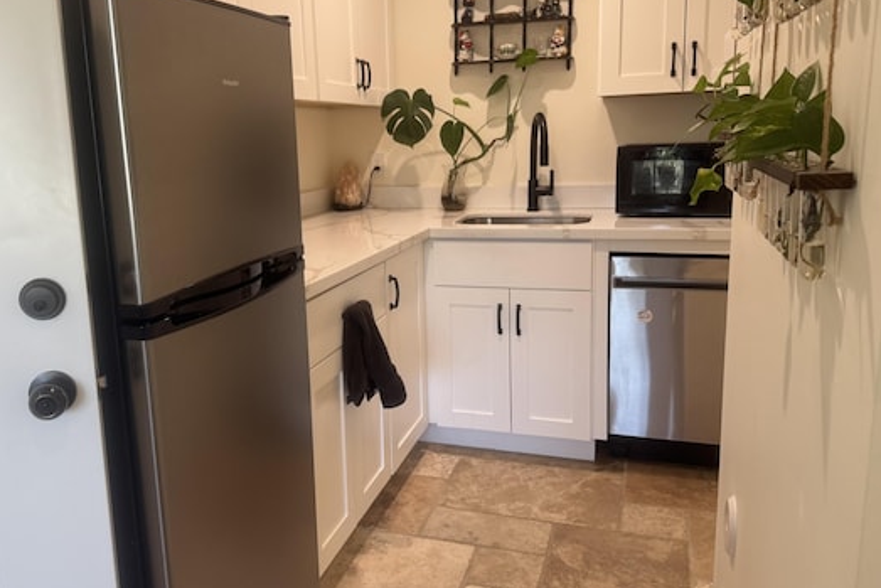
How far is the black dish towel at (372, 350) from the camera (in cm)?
212.7
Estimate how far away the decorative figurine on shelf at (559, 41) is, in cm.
315.8
